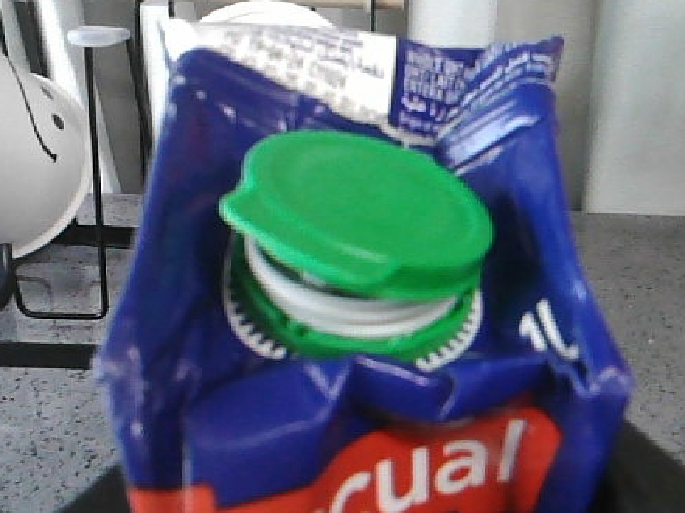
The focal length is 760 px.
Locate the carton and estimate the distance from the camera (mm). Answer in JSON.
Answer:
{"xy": [372, 408], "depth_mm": 73}

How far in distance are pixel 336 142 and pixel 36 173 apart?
0.281m

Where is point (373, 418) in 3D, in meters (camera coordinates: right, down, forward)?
(0.003, 0.016, 0.074)

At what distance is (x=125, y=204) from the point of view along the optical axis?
1.799ft

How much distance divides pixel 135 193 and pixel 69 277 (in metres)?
0.131

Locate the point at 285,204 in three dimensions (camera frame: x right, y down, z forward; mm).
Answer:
(-6, -5, 75)

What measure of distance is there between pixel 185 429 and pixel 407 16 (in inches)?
18.05

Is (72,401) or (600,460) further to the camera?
(72,401)

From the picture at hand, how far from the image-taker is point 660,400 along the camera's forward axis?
1.153ft

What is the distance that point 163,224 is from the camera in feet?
0.247

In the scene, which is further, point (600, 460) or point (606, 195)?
point (606, 195)

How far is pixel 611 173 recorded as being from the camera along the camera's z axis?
52.9 centimetres

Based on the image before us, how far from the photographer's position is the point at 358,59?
0.312 feet

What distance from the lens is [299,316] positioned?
7.5 cm

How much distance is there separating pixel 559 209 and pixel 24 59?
0.515 m

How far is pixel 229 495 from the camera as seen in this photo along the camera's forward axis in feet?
0.220

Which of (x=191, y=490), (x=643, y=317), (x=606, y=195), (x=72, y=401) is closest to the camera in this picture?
(x=191, y=490)

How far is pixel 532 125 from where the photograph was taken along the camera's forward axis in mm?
85
